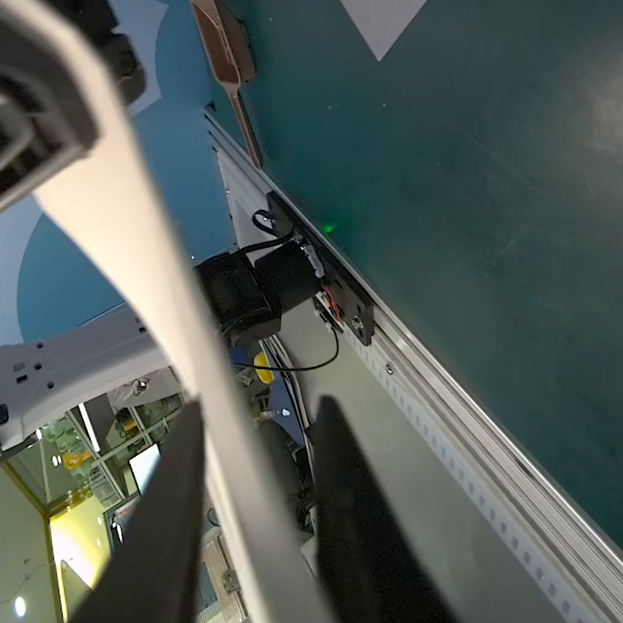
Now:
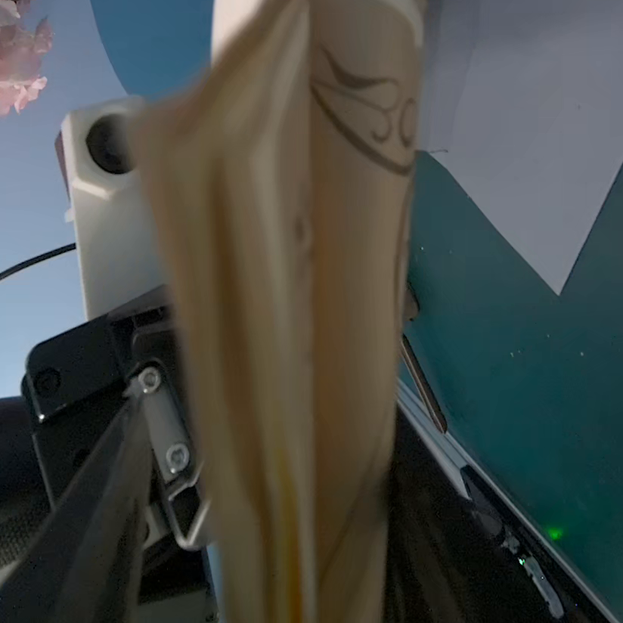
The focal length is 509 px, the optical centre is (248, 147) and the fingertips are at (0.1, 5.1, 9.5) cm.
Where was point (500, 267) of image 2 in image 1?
[337, 36]
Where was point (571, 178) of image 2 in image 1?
out of view
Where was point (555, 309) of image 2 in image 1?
[372, 71]
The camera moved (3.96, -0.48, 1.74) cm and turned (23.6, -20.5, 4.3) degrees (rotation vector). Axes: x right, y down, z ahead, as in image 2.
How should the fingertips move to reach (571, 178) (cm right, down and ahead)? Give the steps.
Same point in image 1: out of view, so can't triangulate
Estimated depth ~ 22.3 cm
Right of the camera = (x - centre x) * depth / focal length = (571 - 248) * 22.3 / 509 = 14.2 cm
Down from the camera = (y - centre y) * depth / focal length = (178 - 147) * 22.3 / 509 = 1.4 cm
Offset = (right, down, depth) - fingertips = (14.2, 1.4, 22.3) - (0.1, 5.1, 9.5) = (14.1, -3.7, 12.8) cm
If I closed now, would that point be between the fingertips? no
